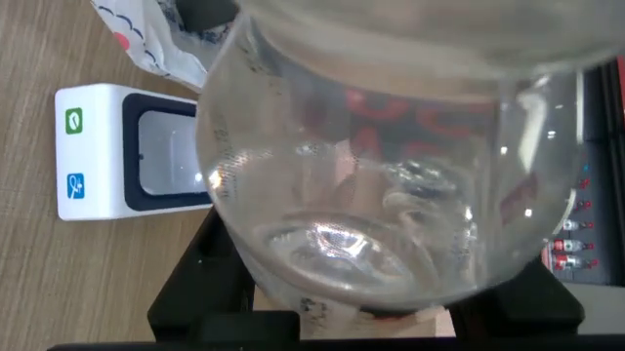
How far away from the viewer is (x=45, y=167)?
231 mm

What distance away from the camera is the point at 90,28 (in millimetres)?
256

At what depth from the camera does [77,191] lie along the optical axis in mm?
219

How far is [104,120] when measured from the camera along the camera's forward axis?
0.710 ft

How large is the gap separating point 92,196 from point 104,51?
0.132 meters

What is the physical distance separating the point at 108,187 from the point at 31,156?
0.212ft

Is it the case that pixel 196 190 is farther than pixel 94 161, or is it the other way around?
pixel 196 190

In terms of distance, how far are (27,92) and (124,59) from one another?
81 mm

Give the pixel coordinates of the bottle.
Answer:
[371, 195]

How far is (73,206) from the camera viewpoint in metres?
0.221

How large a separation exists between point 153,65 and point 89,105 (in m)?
0.061

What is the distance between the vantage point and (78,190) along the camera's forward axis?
0.719 ft

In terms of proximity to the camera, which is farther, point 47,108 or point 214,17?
point 214,17

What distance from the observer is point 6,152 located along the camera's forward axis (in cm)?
21.3

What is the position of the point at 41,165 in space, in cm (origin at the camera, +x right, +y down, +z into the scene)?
(-19.8, -0.7, 22.9)

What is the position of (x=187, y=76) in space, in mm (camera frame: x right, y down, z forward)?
(-106, -84, 270)

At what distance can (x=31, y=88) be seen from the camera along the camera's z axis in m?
0.224
